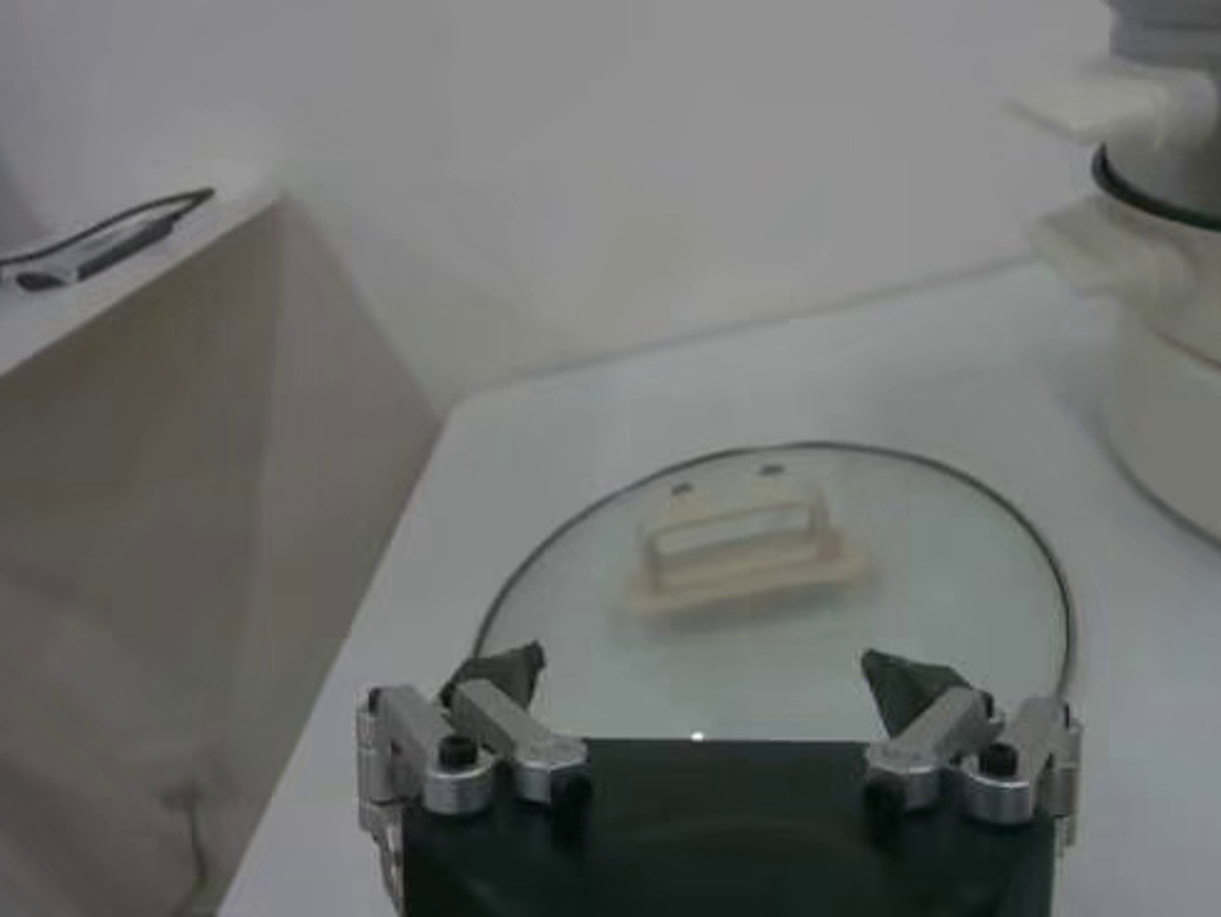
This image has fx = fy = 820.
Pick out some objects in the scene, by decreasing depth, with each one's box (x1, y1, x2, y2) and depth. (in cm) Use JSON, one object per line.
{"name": "glass pot lid", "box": [473, 444, 1074, 740], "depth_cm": 36.6}
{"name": "black object", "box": [404, 740, 1054, 917], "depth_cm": 11.7}

